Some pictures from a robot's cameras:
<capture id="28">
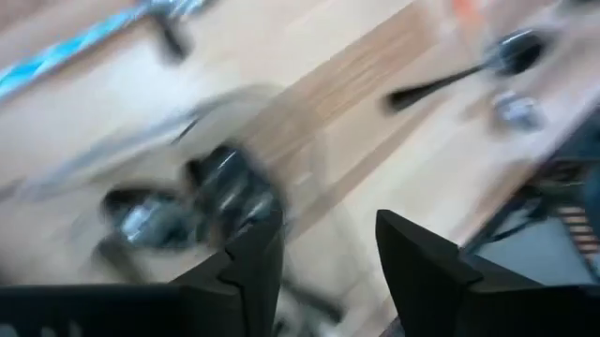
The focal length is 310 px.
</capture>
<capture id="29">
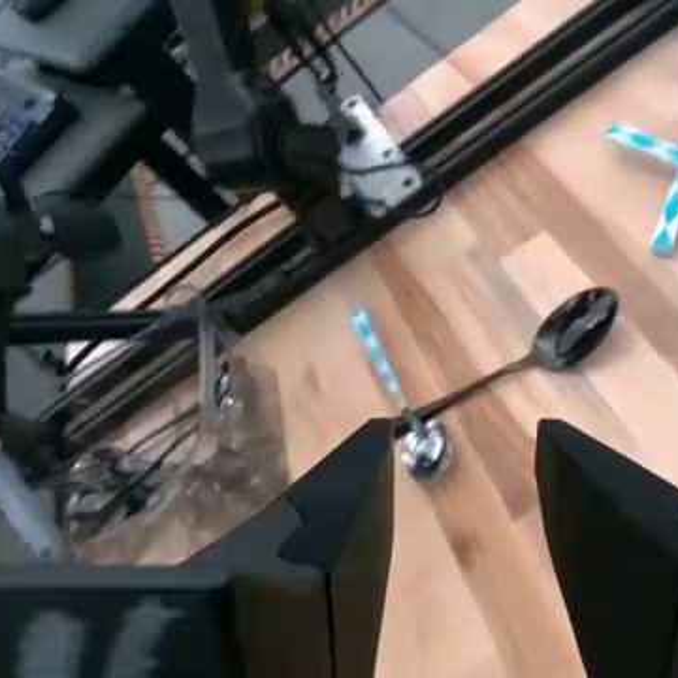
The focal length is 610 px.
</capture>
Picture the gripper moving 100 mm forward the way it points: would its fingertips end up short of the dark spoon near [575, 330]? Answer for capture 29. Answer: yep
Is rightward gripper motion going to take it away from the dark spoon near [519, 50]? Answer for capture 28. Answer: nope
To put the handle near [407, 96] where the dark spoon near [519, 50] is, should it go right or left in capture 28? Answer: right
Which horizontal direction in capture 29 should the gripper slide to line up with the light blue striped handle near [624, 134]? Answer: right
